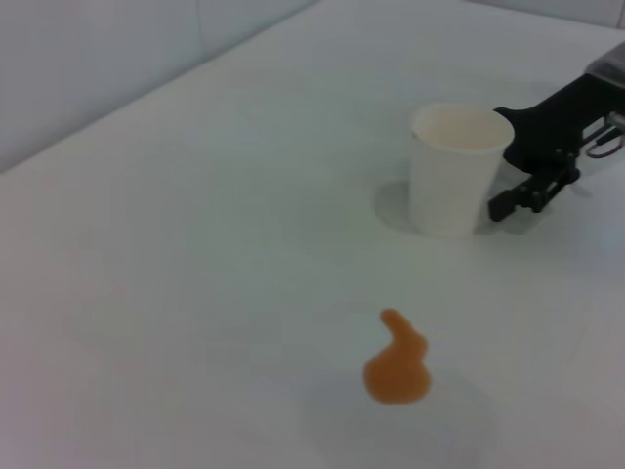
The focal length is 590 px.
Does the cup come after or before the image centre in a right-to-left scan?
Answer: before
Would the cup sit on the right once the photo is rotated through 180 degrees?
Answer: no
